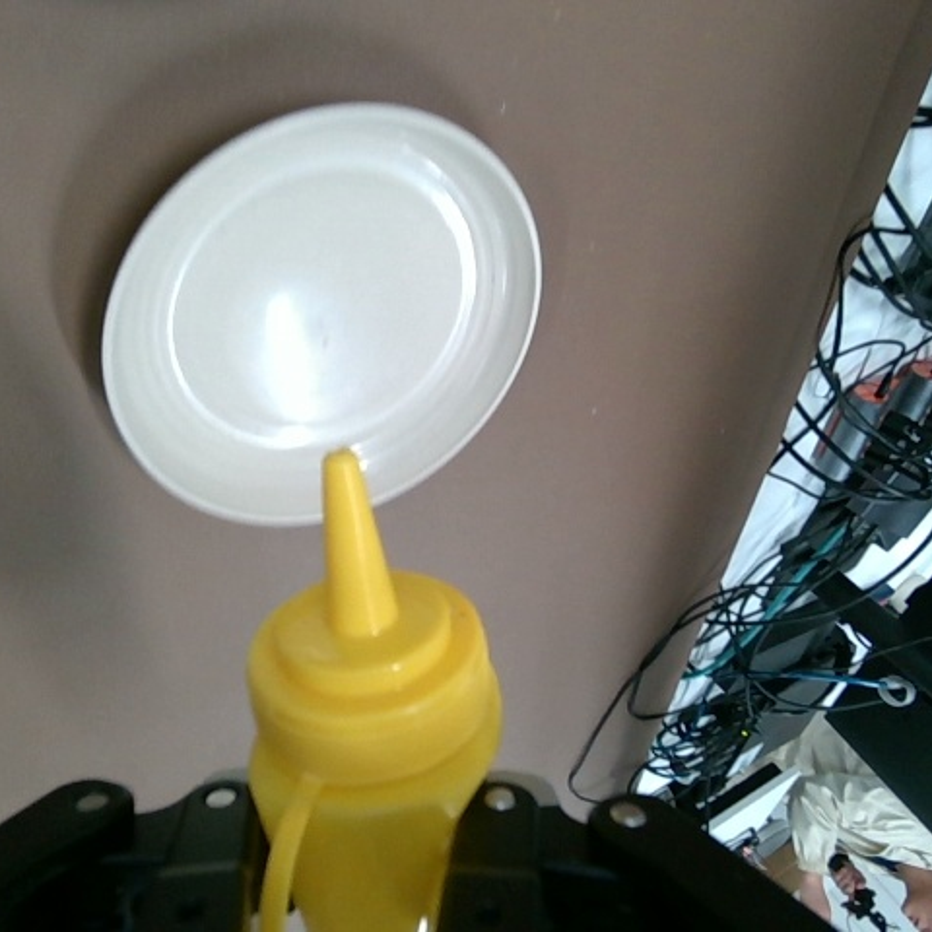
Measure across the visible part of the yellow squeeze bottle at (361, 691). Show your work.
Real span ≈ 3.7 cm
Edge pixels: (251, 691), (498, 691)
Apparent span = 498 − 251 = 247 px
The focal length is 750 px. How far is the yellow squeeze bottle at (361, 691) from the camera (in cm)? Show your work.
Distance = focal length × real span / apparent span = 750 × 3.7 / 247 = 11.2 cm
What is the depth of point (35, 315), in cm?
27.9
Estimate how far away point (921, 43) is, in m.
0.426
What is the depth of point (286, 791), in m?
0.107
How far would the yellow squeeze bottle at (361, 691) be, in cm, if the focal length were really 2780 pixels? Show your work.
Distance = focal length × real span / apparent span = 2780 × 3.7 / 247 = 41.6 cm
